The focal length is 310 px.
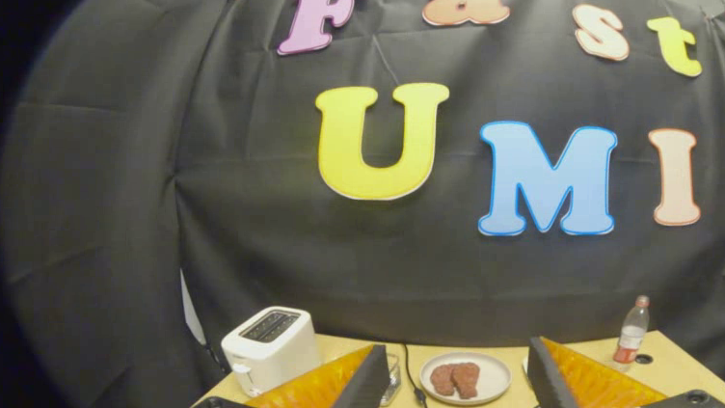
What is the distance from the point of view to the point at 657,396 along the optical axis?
1.82 inches

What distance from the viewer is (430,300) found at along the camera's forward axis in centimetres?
77.8

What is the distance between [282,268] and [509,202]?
0.681 meters

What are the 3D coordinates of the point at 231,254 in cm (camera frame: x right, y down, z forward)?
(-44.9, 17.9, 96.0)

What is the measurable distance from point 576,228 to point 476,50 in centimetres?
60.0

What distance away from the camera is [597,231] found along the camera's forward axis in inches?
24.22

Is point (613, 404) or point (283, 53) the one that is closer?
point (613, 404)

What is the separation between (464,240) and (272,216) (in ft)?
1.807

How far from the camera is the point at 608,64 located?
55.9cm

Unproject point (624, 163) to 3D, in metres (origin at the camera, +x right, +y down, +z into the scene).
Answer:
(0.655, -0.130, 0.572)

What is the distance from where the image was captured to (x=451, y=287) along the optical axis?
75.5 cm

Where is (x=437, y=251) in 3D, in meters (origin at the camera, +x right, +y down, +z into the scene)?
(0.187, 0.137, 0.756)

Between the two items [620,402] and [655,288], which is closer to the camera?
[620,402]

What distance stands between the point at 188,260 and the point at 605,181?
54.39 inches

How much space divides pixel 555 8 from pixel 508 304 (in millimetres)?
996

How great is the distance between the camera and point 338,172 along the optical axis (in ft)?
2.677

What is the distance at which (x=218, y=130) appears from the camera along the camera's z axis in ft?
3.083

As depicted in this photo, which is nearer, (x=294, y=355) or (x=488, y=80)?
(x=294, y=355)

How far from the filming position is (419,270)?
2.551ft

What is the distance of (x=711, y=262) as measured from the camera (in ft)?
1.514

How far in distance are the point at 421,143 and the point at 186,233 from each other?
90.3 centimetres
